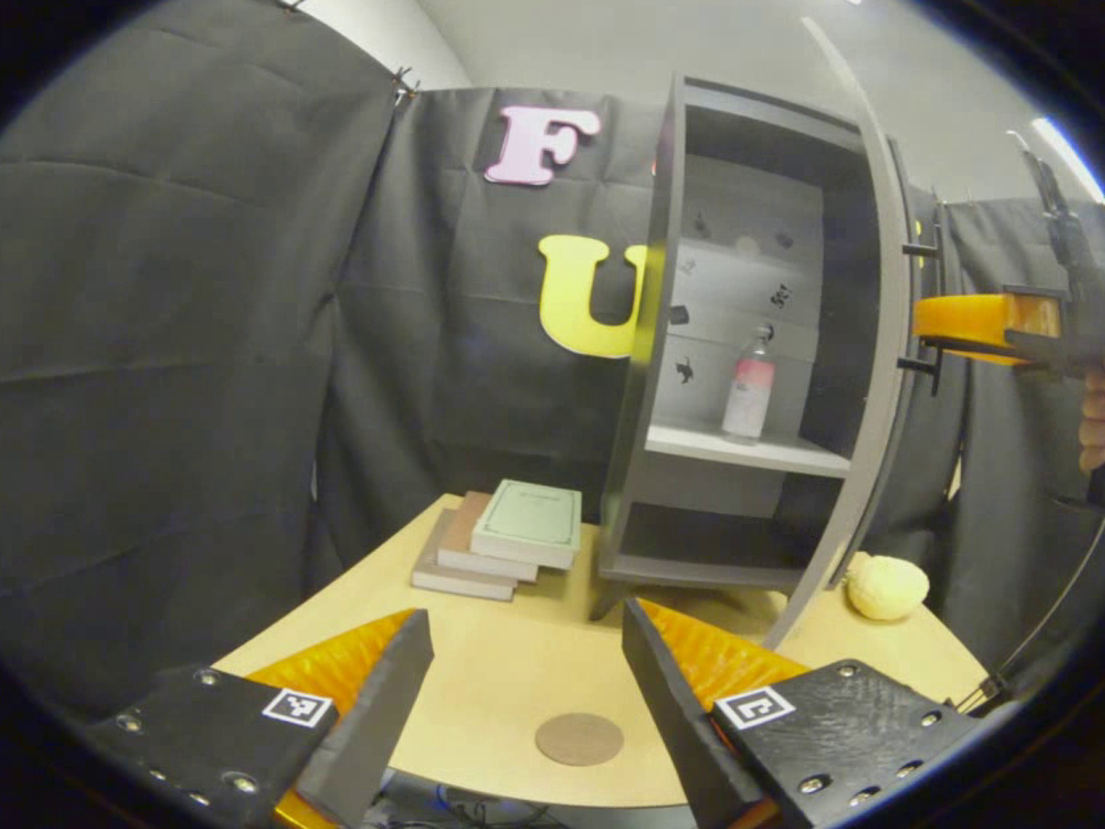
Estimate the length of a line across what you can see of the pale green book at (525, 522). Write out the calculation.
Physical span ≈ 18.6 cm
Opposite edges: (482, 515), (580, 532)
Span in the image = √((580 - 482)² + (532 - 515)²) = 99 px
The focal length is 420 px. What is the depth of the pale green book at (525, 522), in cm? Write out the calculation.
Depth = focal length × physical span / span in the image = 420 × 18.6 / 99 = 78.9 cm
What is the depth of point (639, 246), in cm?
100.9
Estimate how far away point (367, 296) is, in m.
1.091
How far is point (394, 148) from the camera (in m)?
1.070
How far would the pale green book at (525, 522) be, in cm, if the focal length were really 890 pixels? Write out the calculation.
Depth = focal length × physical span / span in the image = 890 × 18.6 / 99 = 167.2 cm
